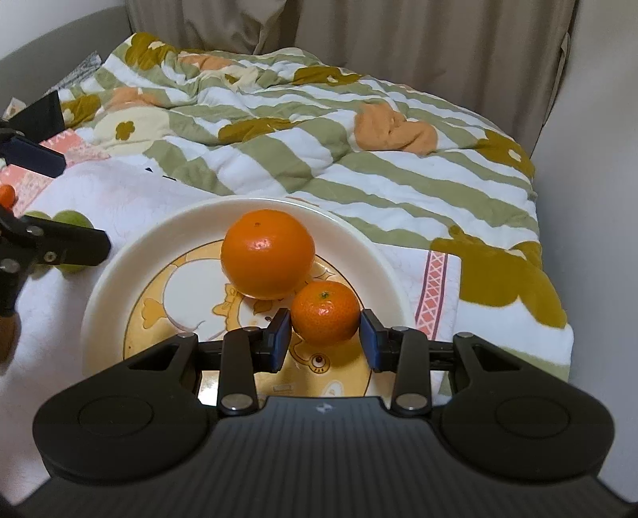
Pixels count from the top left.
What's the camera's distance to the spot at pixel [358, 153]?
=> approximately 66.4 cm
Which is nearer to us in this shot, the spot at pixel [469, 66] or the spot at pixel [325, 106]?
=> the spot at pixel [325, 106]
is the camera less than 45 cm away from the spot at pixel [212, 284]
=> yep
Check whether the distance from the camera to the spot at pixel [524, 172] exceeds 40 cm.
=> yep
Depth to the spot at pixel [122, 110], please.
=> approximately 68.9 cm
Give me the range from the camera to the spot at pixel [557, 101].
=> approximately 72.0 cm
